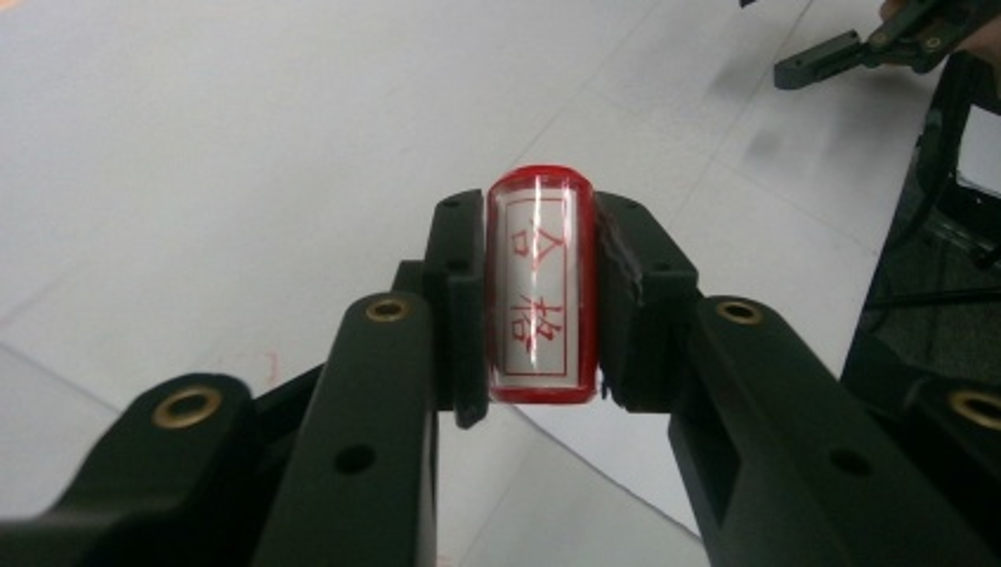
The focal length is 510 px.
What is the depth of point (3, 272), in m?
0.230
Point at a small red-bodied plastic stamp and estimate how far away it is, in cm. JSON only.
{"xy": [539, 199], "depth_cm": 10.2}
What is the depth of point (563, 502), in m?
0.212
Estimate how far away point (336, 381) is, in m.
0.065
